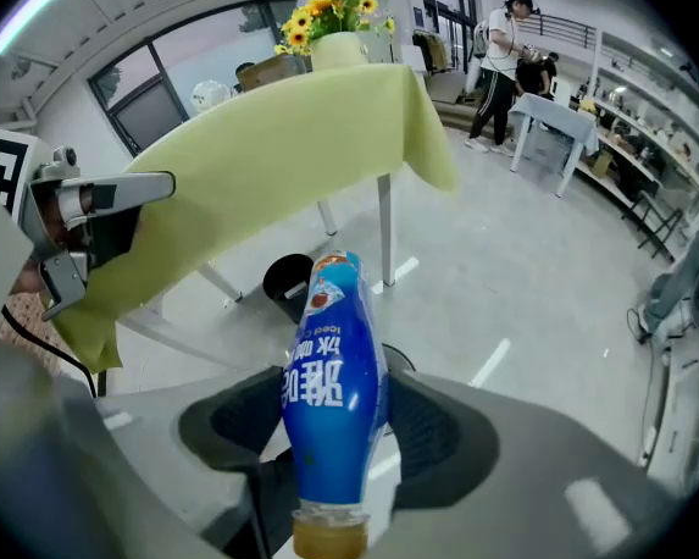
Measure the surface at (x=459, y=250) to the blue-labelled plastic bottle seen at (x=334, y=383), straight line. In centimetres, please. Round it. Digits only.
104

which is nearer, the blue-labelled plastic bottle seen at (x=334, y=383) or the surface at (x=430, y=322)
blue-labelled plastic bottle seen at (x=334, y=383)

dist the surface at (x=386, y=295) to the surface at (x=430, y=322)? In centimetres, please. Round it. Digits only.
22

